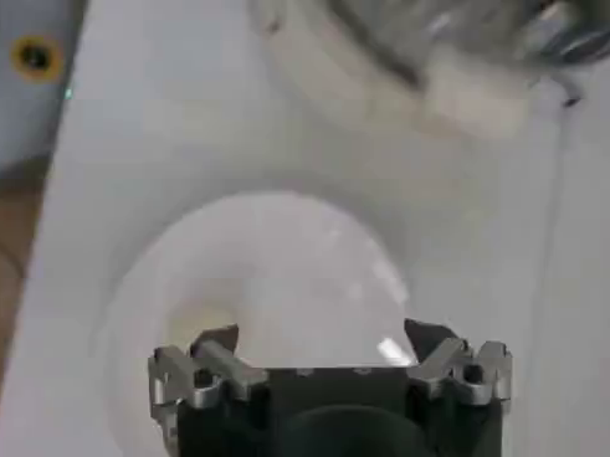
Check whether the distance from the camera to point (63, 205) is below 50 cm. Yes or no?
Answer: yes
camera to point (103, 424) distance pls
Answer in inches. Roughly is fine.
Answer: approximately 14 in
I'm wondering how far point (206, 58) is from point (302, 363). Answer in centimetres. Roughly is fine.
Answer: approximately 32 cm
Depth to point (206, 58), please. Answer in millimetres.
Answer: approximately 397 mm
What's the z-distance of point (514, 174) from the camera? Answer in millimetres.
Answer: approximately 528 mm
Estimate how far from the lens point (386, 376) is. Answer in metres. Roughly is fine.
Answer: approximately 0.13 m
